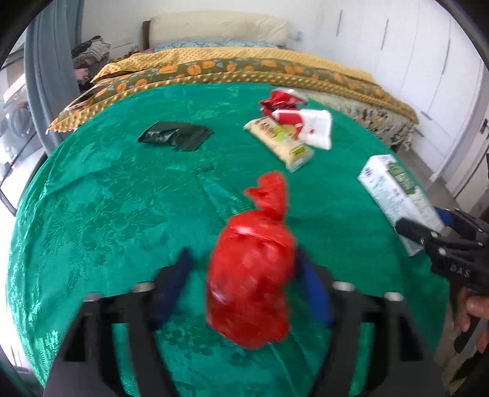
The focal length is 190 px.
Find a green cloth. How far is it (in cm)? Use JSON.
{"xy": [112, 207], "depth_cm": 14.4}
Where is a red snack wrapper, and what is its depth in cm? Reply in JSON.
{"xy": [252, 261], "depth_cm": 8.9}
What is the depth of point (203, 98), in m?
0.316
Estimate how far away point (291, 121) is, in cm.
23.6
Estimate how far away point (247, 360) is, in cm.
8.3
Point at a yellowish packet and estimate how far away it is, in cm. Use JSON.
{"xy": [292, 152], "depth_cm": 19.3}
